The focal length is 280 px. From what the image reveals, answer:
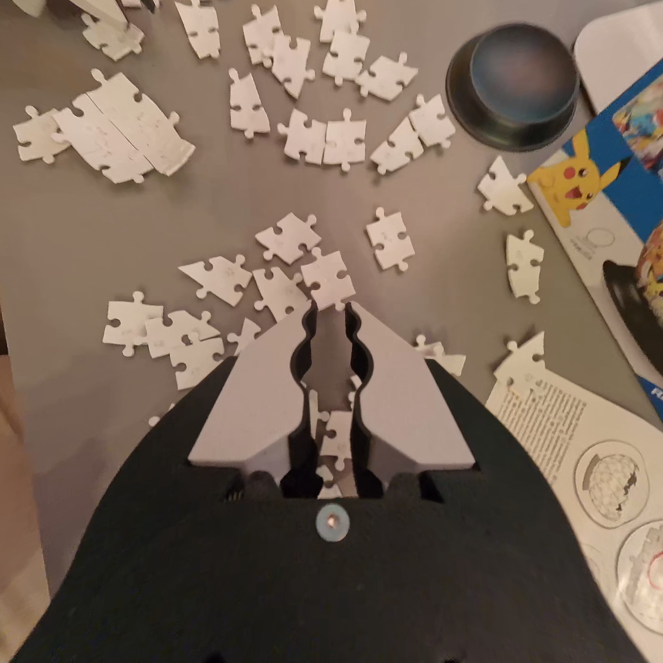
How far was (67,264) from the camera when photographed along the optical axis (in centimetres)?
17.0

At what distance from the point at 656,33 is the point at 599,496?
32.0cm

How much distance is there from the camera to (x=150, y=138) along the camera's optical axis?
17.9 centimetres

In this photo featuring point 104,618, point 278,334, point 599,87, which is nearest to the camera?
point 104,618

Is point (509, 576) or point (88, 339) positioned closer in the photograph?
point (509, 576)

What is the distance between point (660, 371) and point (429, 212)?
164 mm

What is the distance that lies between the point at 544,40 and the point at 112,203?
0.986ft

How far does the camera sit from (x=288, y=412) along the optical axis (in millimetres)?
75

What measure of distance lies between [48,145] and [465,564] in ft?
0.932

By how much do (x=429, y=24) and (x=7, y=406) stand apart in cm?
41.4

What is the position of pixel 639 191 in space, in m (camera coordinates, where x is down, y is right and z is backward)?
(-0.068, 0.150, -0.135)

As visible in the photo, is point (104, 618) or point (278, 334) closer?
point (104, 618)

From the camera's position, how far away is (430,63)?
7.62 inches

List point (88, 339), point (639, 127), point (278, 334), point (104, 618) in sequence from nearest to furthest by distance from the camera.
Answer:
point (104, 618)
point (278, 334)
point (639, 127)
point (88, 339)

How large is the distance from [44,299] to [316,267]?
0.541ft

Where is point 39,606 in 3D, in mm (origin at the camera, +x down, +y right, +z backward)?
(194, -206, -196)

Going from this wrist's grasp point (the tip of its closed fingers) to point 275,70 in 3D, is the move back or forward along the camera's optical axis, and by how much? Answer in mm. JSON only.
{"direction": "forward", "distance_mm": 33}

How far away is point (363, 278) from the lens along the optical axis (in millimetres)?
178

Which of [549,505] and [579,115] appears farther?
[579,115]

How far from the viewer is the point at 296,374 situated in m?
0.093

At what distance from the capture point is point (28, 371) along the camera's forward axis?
0.536 feet

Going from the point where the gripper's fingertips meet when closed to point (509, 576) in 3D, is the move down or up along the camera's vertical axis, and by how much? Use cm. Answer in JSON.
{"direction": "down", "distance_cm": 5.3}

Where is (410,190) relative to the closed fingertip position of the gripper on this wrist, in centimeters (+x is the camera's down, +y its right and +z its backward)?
(-7.8, 5.1, -3.2)

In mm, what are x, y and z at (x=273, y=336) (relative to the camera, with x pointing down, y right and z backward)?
(2, -22, -104)

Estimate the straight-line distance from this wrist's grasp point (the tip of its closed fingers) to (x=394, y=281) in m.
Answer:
0.051

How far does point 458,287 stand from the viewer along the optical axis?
179mm

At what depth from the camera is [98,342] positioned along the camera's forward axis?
167 mm
